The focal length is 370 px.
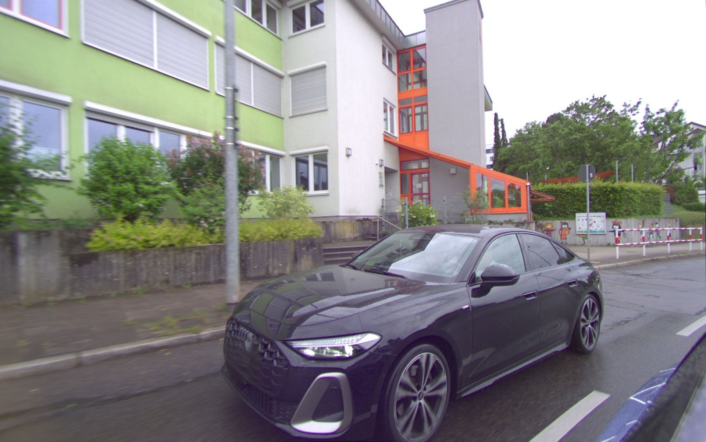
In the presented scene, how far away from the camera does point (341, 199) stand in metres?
14.2

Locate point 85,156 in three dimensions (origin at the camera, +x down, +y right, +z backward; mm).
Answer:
(-1221, -5513, -7665)

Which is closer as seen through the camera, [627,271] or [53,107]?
[53,107]

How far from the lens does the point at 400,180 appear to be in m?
19.9

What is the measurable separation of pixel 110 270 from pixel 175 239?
1.18 meters

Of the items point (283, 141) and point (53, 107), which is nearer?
point (53, 107)

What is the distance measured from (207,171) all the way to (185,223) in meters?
1.48

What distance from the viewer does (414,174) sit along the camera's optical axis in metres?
22.4

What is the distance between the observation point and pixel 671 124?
35.1 m

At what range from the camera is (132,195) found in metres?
7.85

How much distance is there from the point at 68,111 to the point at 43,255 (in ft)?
14.0

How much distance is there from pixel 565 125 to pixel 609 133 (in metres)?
4.32

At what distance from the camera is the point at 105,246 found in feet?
21.2

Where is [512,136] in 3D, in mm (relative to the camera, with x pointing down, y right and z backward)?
(-11569, 24516, -54661)

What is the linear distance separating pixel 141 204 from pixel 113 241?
1372mm

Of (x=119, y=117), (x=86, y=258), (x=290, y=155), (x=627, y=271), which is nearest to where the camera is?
(x=86, y=258)

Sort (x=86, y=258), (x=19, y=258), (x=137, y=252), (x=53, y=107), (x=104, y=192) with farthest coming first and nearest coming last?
(x=53, y=107) > (x=104, y=192) > (x=137, y=252) > (x=86, y=258) > (x=19, y=258)

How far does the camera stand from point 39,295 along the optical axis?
5751 millimetres

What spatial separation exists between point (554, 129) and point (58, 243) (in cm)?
4299

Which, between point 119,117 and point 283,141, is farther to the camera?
point 283,141

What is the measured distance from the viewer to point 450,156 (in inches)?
651

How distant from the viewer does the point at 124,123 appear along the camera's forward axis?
31.6 ft

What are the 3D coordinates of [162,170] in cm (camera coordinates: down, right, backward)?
(-102, -430, -846)
